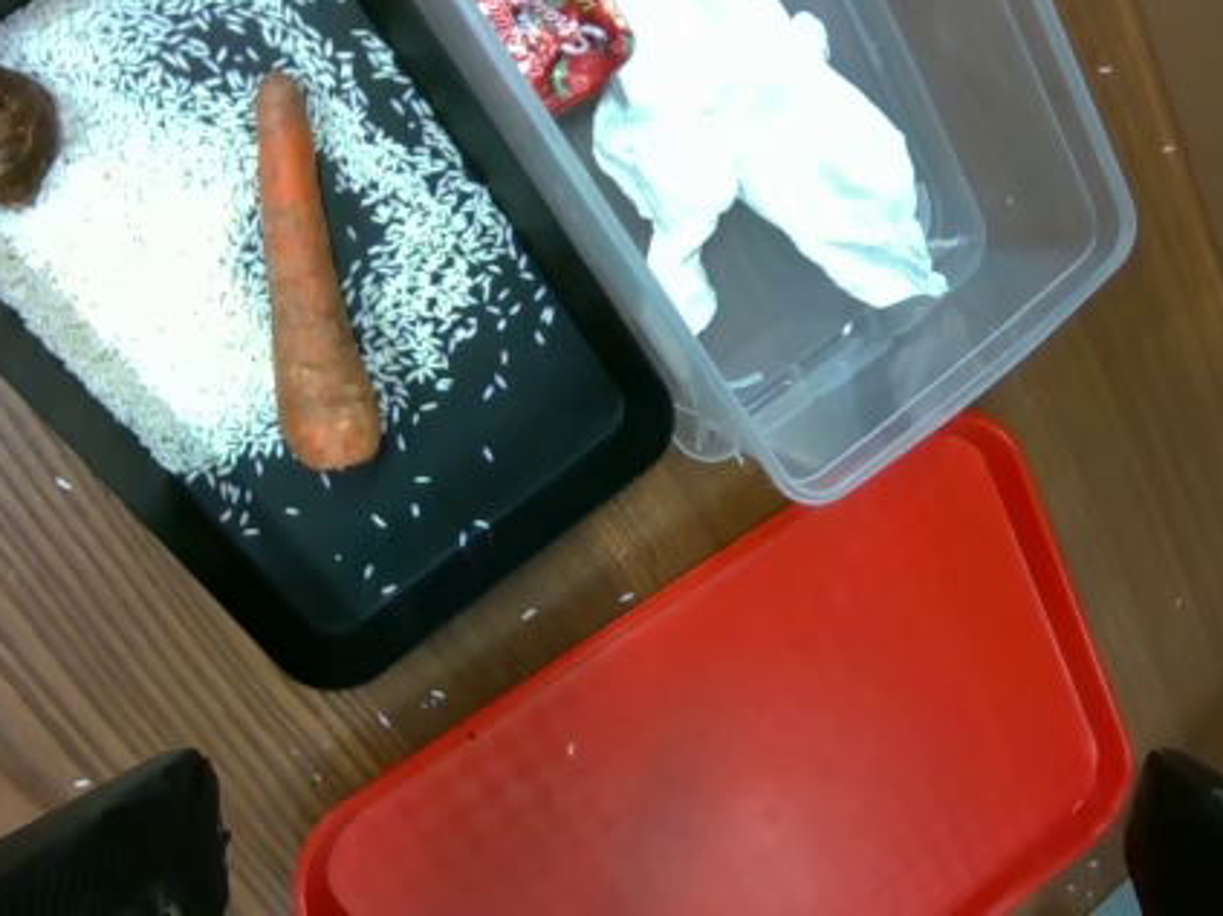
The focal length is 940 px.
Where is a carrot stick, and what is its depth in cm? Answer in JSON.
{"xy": [328, 426], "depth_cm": 34.3}
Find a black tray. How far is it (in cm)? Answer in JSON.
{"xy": [573, 431], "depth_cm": 41.4}
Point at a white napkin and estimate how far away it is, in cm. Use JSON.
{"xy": [732, 119], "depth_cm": 37.5}
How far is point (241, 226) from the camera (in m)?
0.352
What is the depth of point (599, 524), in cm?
43.0
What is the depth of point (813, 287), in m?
0.434
